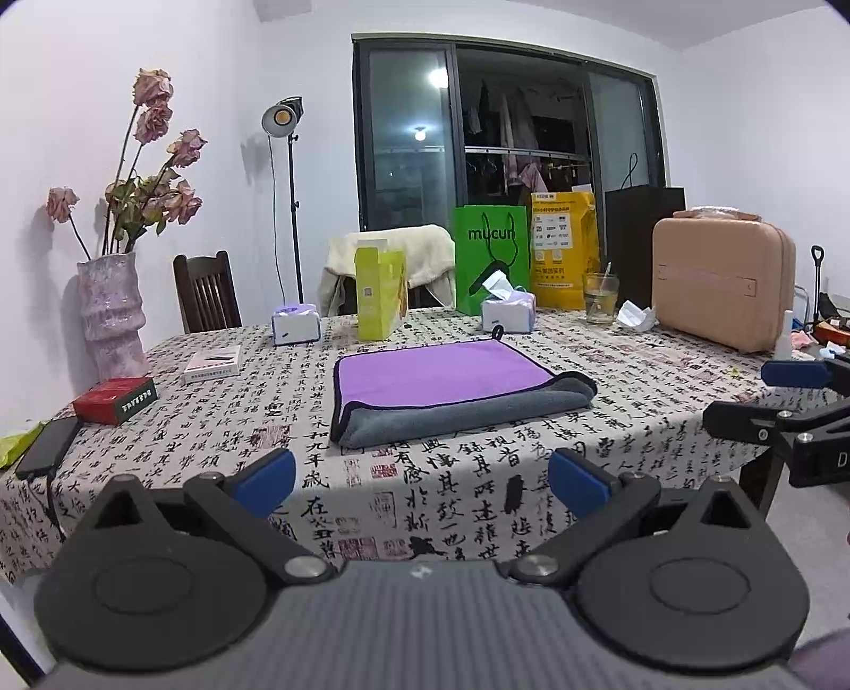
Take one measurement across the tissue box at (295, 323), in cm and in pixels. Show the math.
Physical size ≈ 10.0 cm
Edge pixels: (271, 326), (320, 321)
Size in the image = √((320 − 271)² + (326 − 321)²) = 49 px
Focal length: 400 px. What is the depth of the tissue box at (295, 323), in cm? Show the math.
Distance from the camera = focal length × physical size / size in the image = 400 × 10.0 / 49 = 81.6 cm
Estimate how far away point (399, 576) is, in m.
0.057
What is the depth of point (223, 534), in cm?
6.7
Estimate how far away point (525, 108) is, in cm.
317.2
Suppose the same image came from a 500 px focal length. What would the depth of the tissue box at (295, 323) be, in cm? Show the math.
Distance from the camera = focal length × physical size / size in the image = 500 × 10.0 / 49 = 102.0 cm
